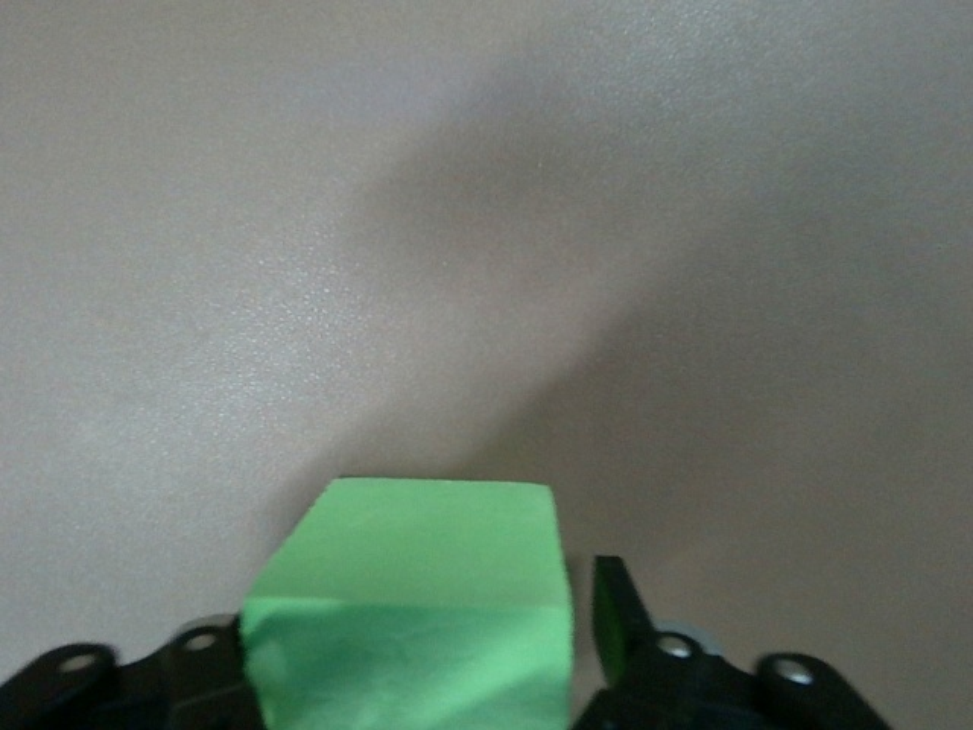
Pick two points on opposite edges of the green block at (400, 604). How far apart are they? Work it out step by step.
True size ≈ 5.8 cm
Edge pixels: (244, 604), (570, 604)
Apparent size = 570 - 244 = 326 px
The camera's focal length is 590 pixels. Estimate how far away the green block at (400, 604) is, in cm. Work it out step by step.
Depth = focal length · true size / apparent size = 590 · 5.8 / 326 = 10.5 cm
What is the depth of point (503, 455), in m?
0.162
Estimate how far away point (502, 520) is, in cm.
13.6
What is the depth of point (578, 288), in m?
0.155
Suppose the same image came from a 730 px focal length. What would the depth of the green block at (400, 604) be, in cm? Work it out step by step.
Depth = focal length · true size / apparent size = 730 · 5.8 / 326 = 13.0 cm
